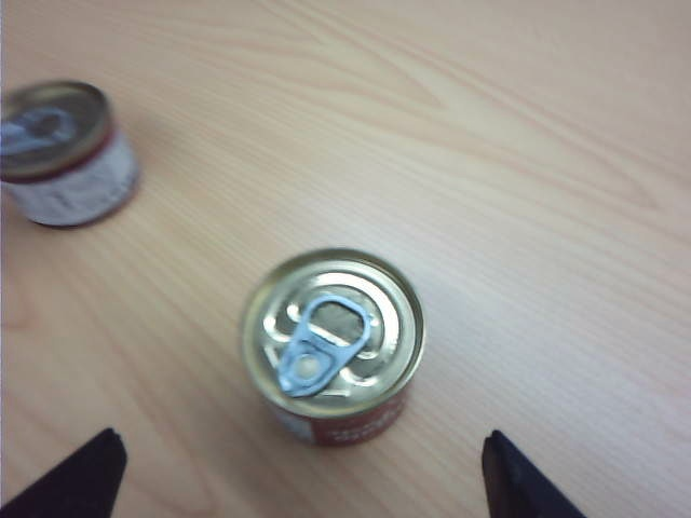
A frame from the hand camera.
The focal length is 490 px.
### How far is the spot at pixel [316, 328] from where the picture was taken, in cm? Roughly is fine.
15 cm

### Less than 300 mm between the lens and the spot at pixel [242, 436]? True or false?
true

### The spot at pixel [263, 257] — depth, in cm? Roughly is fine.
21 cm

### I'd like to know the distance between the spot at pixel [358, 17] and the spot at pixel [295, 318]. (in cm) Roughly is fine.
24 cm

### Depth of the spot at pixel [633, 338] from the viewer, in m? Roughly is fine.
0.18 m

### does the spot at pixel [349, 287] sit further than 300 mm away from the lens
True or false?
false

